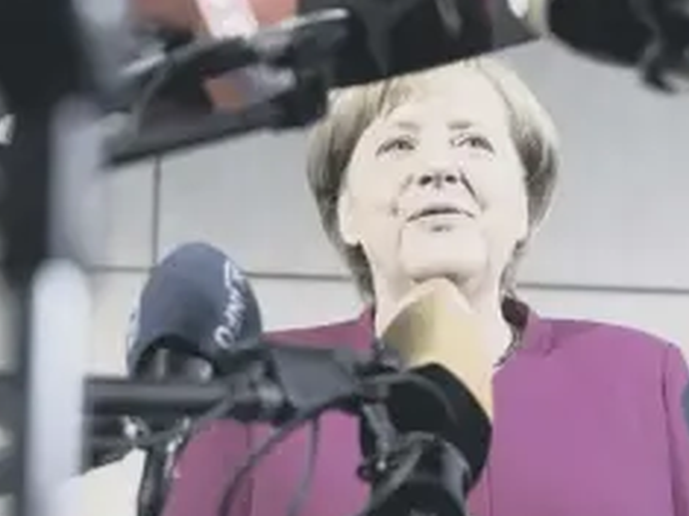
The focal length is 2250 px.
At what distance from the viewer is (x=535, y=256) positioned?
194 centimetres

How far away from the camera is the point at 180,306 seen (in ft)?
3.64

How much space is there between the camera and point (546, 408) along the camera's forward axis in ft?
5.02

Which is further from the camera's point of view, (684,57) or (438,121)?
(438,121)

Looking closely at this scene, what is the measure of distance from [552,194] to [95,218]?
3.75 ft

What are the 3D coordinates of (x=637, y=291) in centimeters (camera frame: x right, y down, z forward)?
(26, 3, 196)

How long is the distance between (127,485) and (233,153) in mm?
427

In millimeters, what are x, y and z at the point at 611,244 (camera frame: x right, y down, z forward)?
(236, -12, 1987)

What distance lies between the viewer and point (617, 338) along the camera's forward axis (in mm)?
1640

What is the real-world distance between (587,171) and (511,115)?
463 millimetres

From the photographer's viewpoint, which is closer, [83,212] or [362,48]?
[83,212]

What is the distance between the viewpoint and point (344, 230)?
63.2 inches

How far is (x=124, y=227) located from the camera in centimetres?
192

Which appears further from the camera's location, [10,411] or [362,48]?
[362,48]

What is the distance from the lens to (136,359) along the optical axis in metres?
1.12

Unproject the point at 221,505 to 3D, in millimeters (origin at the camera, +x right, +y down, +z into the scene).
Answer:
(-67, 134, 1223)

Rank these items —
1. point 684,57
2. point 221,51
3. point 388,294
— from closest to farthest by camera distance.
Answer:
point 684,57 → point 221,51 → point 388,294

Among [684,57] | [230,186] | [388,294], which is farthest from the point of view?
[230,186]

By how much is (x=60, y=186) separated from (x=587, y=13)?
0.73 feet

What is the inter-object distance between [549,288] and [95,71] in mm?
1350

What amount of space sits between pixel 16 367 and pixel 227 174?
4.63ft

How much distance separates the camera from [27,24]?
1.91 feet

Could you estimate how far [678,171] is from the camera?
2048mm
